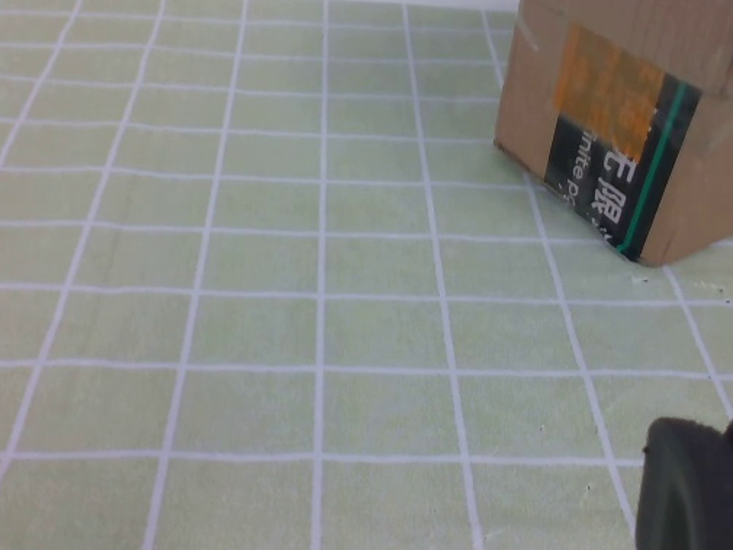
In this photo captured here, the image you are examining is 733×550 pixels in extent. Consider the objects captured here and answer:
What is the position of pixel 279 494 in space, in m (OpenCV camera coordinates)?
(-0.030, 0.075, 0.298)

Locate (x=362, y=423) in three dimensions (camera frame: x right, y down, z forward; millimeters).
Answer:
(-2, 55, 321)

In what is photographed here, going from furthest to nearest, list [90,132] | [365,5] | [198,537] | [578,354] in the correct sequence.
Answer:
[365,5] → [90,132] → [578,354] → [198,537]

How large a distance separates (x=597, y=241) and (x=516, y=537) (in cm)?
17.1

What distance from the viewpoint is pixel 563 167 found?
16.53 inches

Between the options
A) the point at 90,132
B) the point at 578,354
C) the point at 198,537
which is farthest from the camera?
the point at 90,132

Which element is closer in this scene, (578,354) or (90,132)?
(578,354)

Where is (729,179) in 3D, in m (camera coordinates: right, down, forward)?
(0.157, -0.041, 0.380)

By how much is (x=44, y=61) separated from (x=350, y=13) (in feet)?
0.65

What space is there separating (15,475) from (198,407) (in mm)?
66

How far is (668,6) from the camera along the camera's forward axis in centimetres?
34.0

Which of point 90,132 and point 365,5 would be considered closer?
point 90,132

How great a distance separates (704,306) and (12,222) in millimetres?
317

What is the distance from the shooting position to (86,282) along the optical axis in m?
0.39

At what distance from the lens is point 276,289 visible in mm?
380

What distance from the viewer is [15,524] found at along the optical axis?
290 mm

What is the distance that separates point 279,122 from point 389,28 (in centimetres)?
13.3

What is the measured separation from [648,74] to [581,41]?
3.8 centimetres

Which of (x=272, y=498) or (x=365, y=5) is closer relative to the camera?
(x=272, y=498)

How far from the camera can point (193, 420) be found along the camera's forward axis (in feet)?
1.06

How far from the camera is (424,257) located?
0.40m

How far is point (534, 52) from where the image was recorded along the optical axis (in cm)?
41.3

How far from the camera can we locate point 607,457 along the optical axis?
30.8 cm
